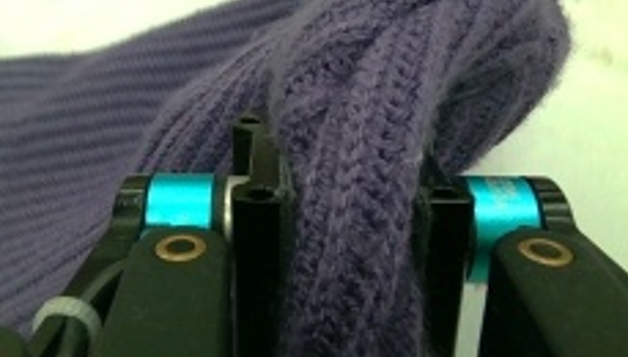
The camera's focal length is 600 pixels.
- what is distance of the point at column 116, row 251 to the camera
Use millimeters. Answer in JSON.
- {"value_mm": 79}
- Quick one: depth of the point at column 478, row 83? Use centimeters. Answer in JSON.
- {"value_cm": 10.9}
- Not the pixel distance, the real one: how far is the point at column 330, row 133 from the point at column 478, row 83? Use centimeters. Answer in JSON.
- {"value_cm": 3.5}
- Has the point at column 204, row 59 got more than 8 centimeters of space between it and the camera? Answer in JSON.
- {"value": true}
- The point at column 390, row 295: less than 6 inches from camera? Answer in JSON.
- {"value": true}
